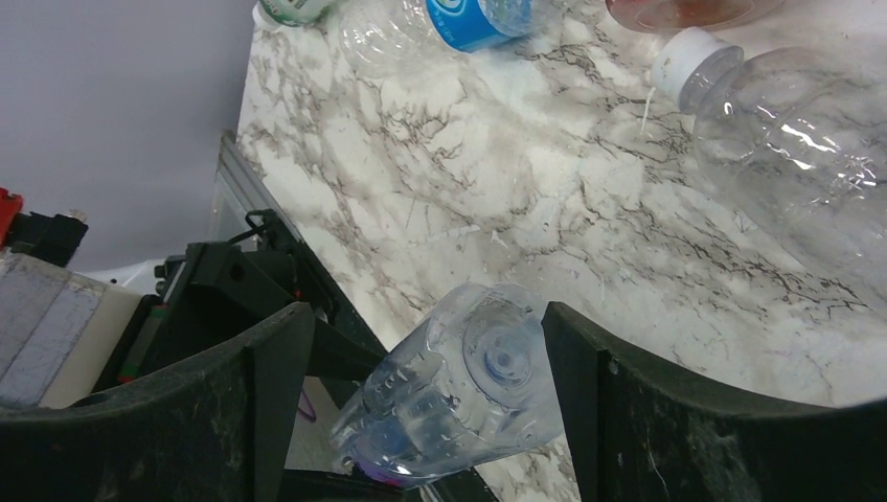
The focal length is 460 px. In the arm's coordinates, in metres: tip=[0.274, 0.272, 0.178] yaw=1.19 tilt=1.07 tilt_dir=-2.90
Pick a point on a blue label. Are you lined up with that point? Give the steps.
Blue label: pixel (467, 30)
Where the gripper would land if it went straight down: (476, 300)
Error right in the picture ~ -0.089 m
Error up in the picture ~ 0.145 m
Picture right, in the arm's axes = (cos(yaw), sin(yaw)) = (cos(1.19), sin(1.19)) = (0.372, 0.928)
Picture up, in the arm's axes = (-sin(yaw), cos(yaw)) = (-0.928, 0.372)
Move = error right * picture right + error up * picture up = -0.089 * (0.372, 0.928) + 0.145 * (-0.928, 0.372) = (-0.168, -0.029) m
New position = tip + move = (0.274, 0.272) + (-0.168, -0.029) = (0.106, 0.243) m
Distance to move = sqrt((-0.168)**2 + (-0.029)**2) = 0.170 m
Lined up (within 0.02 m)? 0.170 >= 0.02, so no
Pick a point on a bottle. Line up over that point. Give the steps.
Bottle: pixel (790, 128)
Where the gripper would land if it went straight down: (476, 300)
Error right in the picture ~ 0.070 m
Error up in the picture ~ 0.071 m
Picture right, in the arm's axes = (cos(yaw), sin(yaw)) = (cos(1.19), sin(1.19)) = (0.372, 0.928)
Picture up, in the arm's axes = (-sin(yaw), cos(yaw)) = (-0.928, 0.372)
Move = error right * picture right + error up * picture up = 0.070 * (0.372, 0.928) + 0.071 * (-0.928, 0.372) = (-0.040, 0.091) m
New position = tip + move = (0.274, 0.272) + (-0.040, 0.091) = (0.234, 0.363) m
Distance to move = sqrt((-0.040)**2 + 0.091**2) = 0.099 m
Lined up before moving (within 0.02 m)? 0.099 >= 0.02, so no
